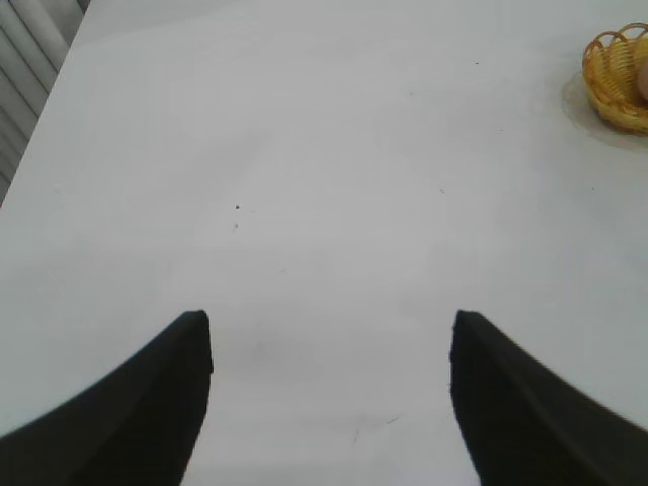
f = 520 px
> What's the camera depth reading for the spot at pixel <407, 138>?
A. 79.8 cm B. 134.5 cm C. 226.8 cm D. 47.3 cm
D.
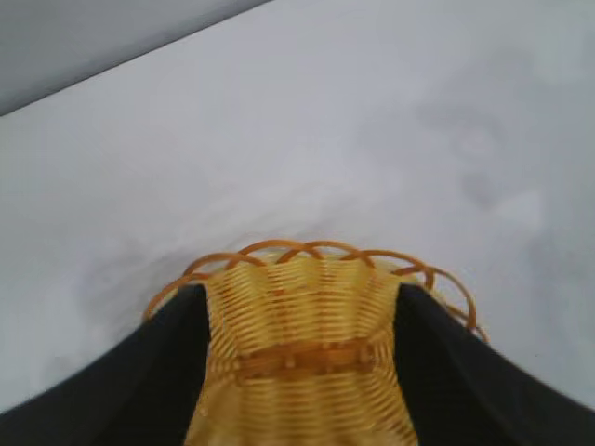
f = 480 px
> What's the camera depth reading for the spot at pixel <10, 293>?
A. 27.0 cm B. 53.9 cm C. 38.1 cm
A.
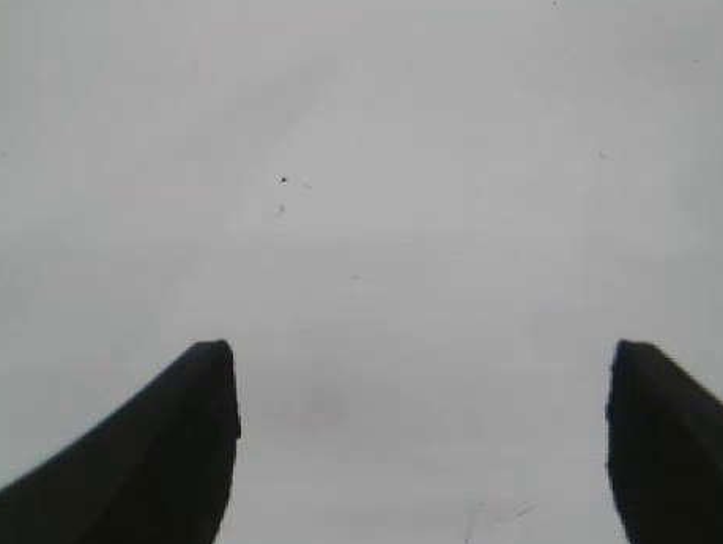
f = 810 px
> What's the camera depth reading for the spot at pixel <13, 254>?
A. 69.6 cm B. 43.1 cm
B.
